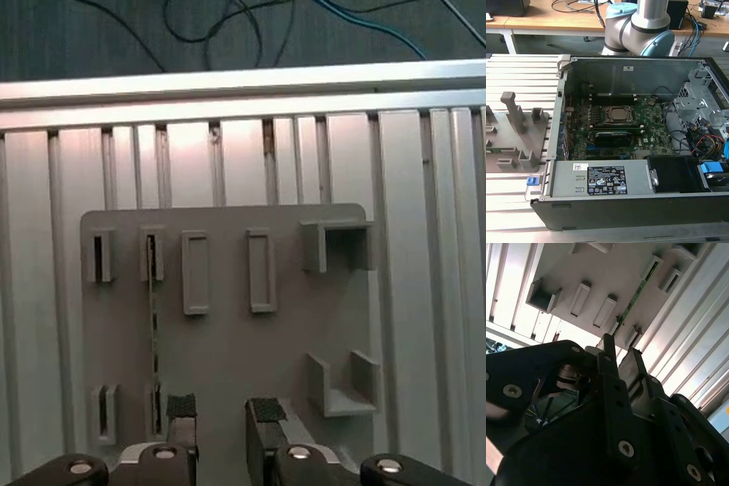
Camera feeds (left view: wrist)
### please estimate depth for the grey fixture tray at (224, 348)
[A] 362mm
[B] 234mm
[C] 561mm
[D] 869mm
A

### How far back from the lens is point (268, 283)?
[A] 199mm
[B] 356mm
B

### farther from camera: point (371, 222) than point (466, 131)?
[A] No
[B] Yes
A

